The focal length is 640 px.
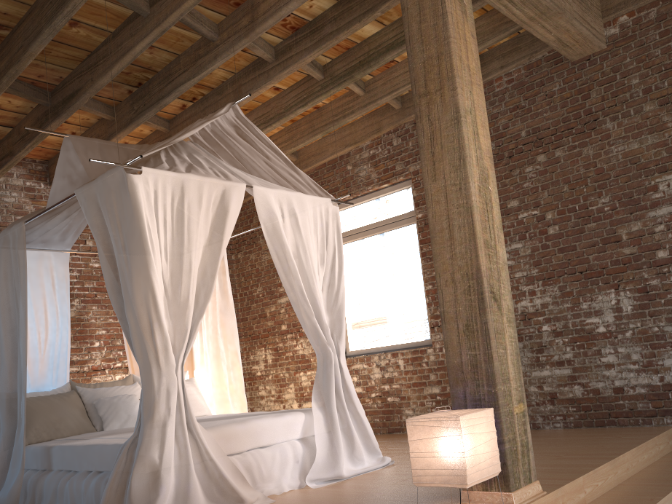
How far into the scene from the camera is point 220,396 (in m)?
6.06

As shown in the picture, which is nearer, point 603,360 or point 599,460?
point 599,460

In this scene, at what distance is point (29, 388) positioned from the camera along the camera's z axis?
17.3 feet

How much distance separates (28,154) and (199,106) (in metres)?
2.05

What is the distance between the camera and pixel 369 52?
18.7 ft

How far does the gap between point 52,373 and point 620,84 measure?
5324 millimetres

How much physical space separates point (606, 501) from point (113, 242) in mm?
3272

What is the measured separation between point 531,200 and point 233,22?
2965 millimetres

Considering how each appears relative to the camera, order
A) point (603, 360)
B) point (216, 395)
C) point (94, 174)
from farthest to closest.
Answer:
point (216, 395) → point (603, 360) → point (94, 174)

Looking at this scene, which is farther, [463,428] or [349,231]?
[349,231]

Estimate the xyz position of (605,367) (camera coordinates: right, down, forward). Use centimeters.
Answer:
(229, 97, 530)

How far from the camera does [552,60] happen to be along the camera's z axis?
5835 millimetres

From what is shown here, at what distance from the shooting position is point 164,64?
5.66m

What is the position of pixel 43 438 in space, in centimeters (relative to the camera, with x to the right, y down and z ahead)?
(-225, 143, 492)

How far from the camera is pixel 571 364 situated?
5.50 meters

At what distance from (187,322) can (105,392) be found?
210 cm

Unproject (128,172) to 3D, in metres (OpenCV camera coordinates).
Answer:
(-1.31, -0.49, 4.16)

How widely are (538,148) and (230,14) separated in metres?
2.88

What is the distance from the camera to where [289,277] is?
15.2 ft

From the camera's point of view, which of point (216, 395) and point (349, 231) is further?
point (349, 231)

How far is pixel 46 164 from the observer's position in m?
7.20

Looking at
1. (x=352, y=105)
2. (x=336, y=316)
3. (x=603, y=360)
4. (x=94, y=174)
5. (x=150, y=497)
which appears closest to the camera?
(x=150, y=497)

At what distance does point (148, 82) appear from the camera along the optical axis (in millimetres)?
5866
